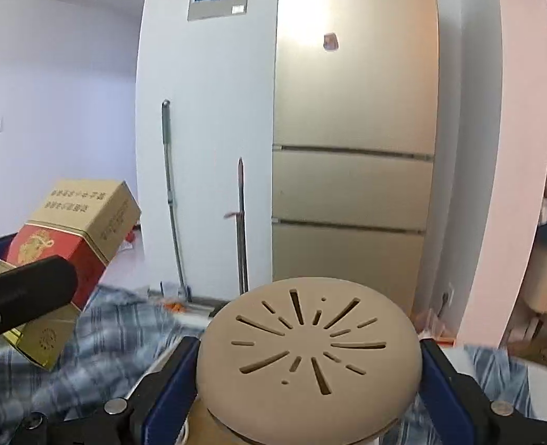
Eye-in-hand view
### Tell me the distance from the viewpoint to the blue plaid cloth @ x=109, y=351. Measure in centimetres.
36 centimetres

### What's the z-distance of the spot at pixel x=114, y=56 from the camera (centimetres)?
280 centimetres

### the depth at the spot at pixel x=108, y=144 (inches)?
118 inches

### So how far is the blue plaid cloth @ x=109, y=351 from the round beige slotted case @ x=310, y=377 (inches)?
15 inches

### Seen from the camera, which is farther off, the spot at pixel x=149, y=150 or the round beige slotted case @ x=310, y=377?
the spot at pixel x=149, y=150

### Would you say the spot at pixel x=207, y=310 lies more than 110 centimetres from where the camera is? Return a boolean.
true

